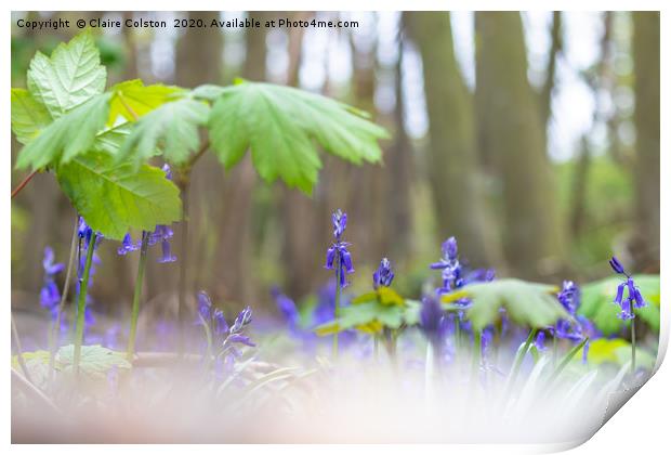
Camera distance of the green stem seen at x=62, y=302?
Approx. 77.2 centimetres.
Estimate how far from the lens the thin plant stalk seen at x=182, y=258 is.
Approx. 73.4 centimetres.
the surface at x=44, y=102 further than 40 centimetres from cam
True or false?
True.
